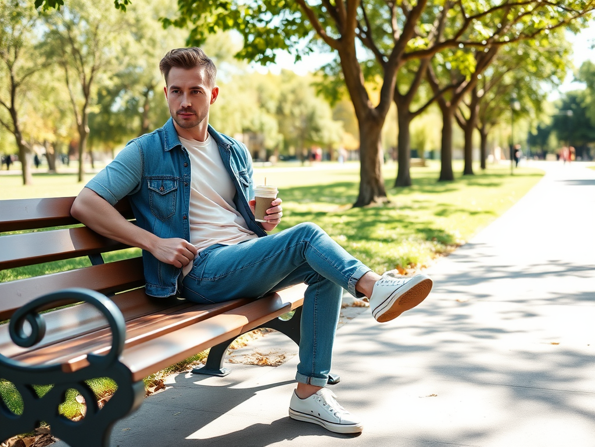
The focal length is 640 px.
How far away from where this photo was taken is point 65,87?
3559 cm

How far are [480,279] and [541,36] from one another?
1414 centimetres

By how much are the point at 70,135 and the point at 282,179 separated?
3066cm

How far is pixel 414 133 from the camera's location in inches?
2212

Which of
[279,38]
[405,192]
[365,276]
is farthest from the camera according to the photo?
[405,192]

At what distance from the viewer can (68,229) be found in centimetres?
303

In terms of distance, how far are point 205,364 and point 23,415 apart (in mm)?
1698

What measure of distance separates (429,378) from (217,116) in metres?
39.9

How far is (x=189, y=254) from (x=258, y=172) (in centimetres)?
4311

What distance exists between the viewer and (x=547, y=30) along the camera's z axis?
1455 centimetres

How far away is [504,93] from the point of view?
38031 mm

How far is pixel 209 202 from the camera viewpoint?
3371mm

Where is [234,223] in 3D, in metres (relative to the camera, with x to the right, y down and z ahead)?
(-0.34, 0.00, 3.42)

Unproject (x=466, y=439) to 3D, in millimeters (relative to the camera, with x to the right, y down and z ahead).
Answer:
(737, 937, 2785)

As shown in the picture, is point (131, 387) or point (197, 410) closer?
point (131, 387)

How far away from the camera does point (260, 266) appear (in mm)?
2973

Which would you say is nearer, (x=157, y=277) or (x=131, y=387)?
(x=131, y=387)

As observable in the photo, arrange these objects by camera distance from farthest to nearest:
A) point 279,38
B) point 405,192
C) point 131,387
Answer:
point 405,192 > point 279,38 > point 131,387

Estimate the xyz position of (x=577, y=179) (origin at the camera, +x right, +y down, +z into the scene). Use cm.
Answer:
(1234, -193, 2816)

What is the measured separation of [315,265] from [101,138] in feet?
156

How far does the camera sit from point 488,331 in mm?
4543

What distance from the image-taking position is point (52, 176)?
1813 inches
